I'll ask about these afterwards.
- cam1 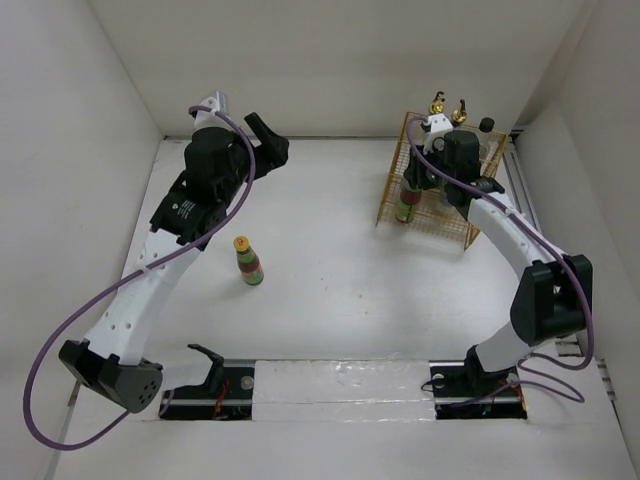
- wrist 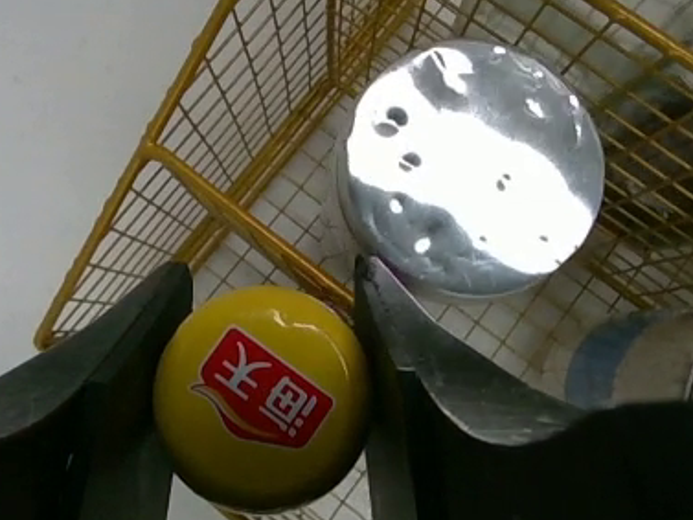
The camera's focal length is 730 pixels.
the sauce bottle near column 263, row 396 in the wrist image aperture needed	1.2 inches
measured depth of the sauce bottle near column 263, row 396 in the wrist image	3.9 inches
